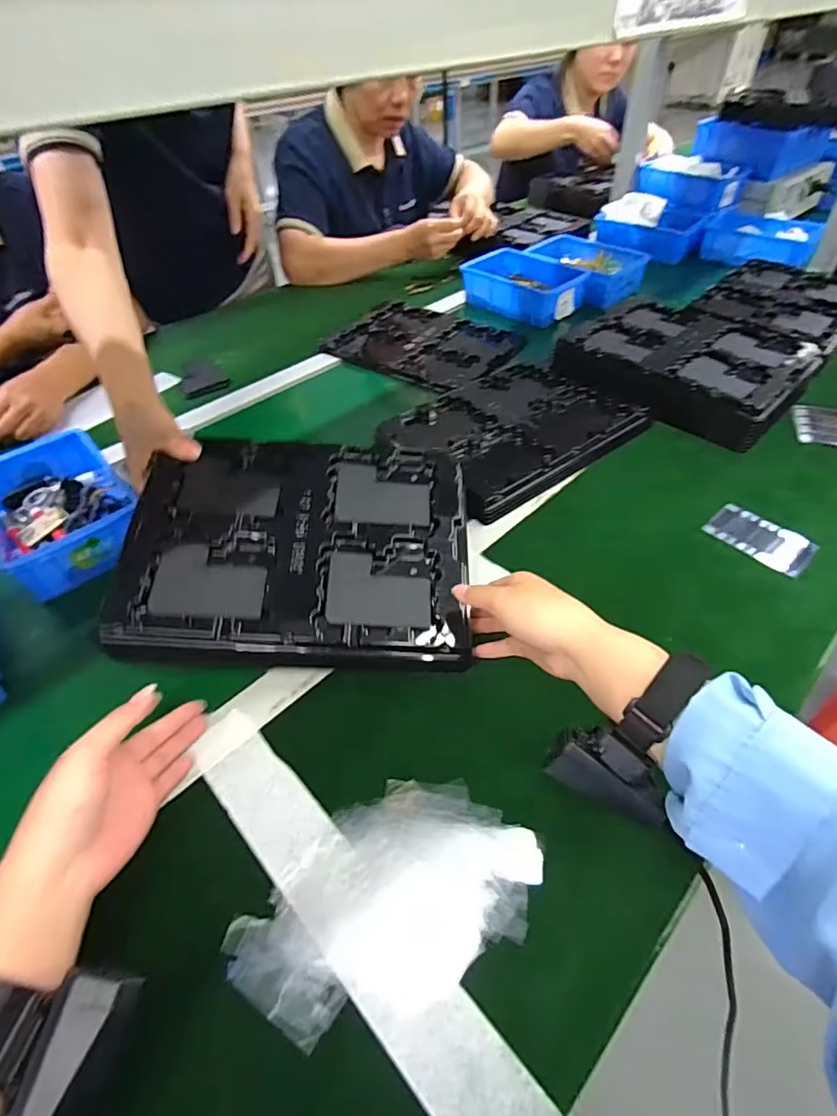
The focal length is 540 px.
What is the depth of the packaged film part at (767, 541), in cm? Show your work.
Opposite edges: (712, 516), (809, 564)
True size ~ 11.5 cm
Apparent size = sqrt((809 - 712)**2 + (564 - 516)**2) = 108 px
Depth = focal length * true size / apparent size = 540 * 11.5 / 108 = 57.5 cm
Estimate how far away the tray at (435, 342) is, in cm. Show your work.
Opposite edges: (322, 350), (524, 342)
True size ~ 33.6 cm
Apparent size = sqrt((524 - 322)**2 + (350 - 342)**2) = 202 px
Depth = focal length * true size / apparent size = 540 * 33.6 / 202 = 89.8 cm
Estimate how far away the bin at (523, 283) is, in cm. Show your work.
Opposite edges: (460, 267), (582, 305)
True size ~ 23.2 cm
Apparent size = sqrt((582 - 460)**2 + (305 - 267)**2) = 128 px
Depth = focal length * true size / apparent size = 540 * 23.2 / 128 = 97.9 cm
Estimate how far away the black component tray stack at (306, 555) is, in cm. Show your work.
Opposite edges: (121, 551), (469, 565)
True size ~ 31.5 cm
Apparent size = sqrt((469 - 121)**2 + (565 - 551)**2) = 348 px
Depth = focal length * true size / apparent size = 540 * 31.5 / 348 = 48.9 cm
